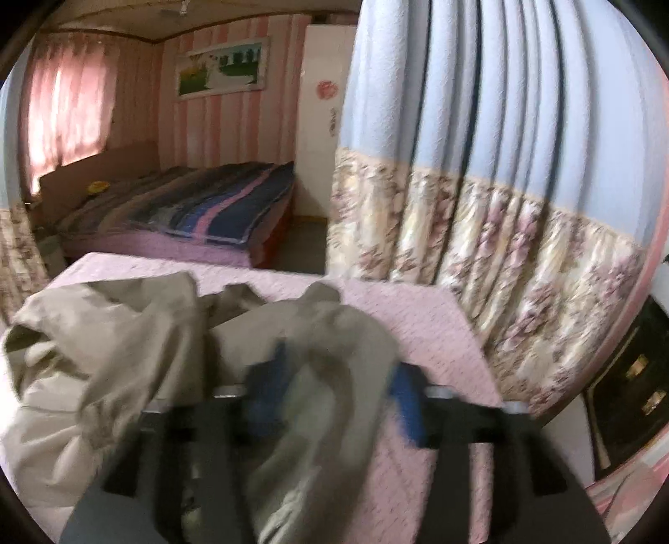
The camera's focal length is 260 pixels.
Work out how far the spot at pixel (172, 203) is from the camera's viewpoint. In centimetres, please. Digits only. 148
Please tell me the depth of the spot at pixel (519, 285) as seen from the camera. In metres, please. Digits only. 0.46
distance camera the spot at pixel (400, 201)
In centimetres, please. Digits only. 46
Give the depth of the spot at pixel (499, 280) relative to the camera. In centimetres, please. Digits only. 48
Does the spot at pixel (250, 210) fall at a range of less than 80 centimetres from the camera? No
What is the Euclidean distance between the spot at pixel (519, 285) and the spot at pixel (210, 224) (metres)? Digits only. 1.39
